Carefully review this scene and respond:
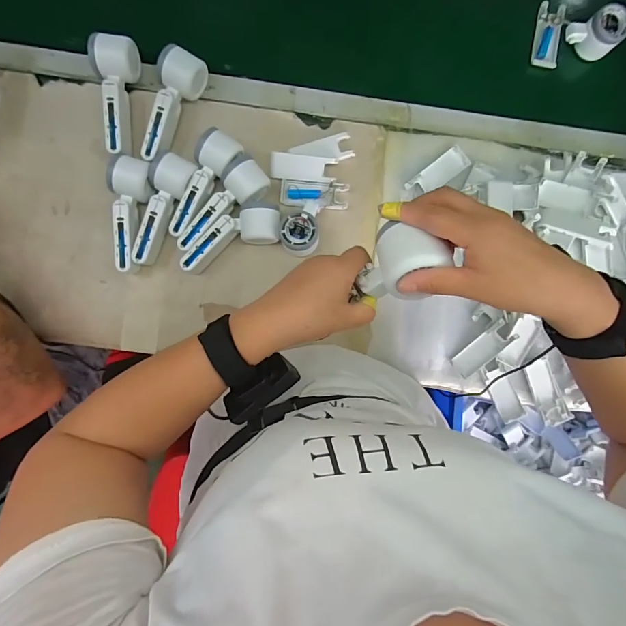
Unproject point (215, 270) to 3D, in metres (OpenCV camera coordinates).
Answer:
(-0.152, -0.067, 0.600)

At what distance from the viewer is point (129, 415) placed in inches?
11.23

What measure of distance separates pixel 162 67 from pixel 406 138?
0.37m

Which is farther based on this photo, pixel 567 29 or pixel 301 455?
pixel 567 29

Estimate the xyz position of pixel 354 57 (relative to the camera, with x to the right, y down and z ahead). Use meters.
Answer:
(0.067, -0.404, 0.597)

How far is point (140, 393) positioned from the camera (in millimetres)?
289

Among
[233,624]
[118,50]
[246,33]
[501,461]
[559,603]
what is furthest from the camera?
[246,33]

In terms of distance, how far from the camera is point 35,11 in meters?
0.60

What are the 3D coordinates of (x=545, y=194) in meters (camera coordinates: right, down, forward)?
(0.344, -0.177, 0.557)

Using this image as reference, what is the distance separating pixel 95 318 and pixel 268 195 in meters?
0.33

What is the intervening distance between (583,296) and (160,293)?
539 mm

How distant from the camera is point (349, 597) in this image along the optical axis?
18.1cm

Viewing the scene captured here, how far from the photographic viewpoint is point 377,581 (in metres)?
0.19

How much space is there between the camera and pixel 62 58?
0.57m

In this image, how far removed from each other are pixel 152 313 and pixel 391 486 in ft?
1.57

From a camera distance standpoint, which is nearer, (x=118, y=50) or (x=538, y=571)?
(x=538, y=571)

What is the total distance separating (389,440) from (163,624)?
0.500 ft

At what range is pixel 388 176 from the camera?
59.7 centimetres

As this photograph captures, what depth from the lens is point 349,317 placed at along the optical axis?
1.114ft

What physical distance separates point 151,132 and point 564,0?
2.169 feet

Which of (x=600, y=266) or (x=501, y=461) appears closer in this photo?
(x=501, y=461)

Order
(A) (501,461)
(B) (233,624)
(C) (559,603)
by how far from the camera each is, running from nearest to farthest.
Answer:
(B) (233,624) < (C) (559,603) < (A) (501,461)

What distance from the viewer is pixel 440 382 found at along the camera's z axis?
60.3 cm
